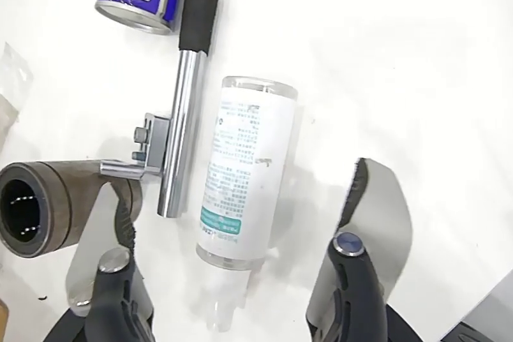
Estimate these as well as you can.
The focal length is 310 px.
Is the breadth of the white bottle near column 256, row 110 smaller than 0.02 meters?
no
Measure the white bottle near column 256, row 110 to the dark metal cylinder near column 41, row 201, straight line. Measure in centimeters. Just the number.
11.7
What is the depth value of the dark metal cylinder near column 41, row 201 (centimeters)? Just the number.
15.4
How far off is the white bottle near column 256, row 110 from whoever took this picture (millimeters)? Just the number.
147
